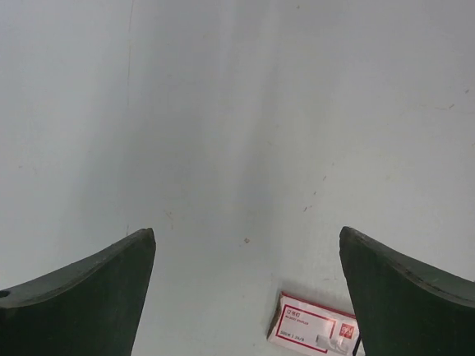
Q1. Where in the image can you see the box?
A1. (317,329)

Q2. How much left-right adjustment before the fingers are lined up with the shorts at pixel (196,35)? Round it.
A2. Shorts not found

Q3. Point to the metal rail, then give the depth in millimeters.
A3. No metal rail visible

